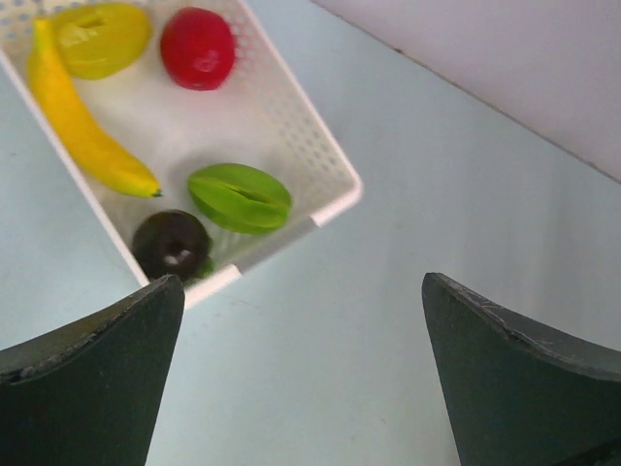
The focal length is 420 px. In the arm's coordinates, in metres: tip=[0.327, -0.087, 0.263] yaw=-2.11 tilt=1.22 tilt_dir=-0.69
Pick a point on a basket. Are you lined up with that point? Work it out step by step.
Basket: pixel (249, 123)
Spot straight below the gripper: (195, 338)
Offset right in the image ~ 0.038 m
Offset up in the image ~ 0.222 m
Image right, in the arm's axes = (cos(yaw), sin(yaw)) = (cos(-2.11), sin(-2.11)) = (-0.513, -0.858)
Image up, in the arm's axes = (-sin(yaw), cos(yaw)) = (0.858, -0.513)
Move = offset right * image right + offset up * image up = 0.038 * (-0.513, -0.858) + 0.222 * (0.858, -0.513) = (0.171, -0.146) m
Goal = tip + move = (0.327, -0.087) + (0.171, -0.146) = (0.498, -0.233) m
Length of the move = sqrt(0.171**2 + (-0.146)**2) = 0.225 m
Lined up (within 0.02 m)? 0.225 >= 0.02, so no
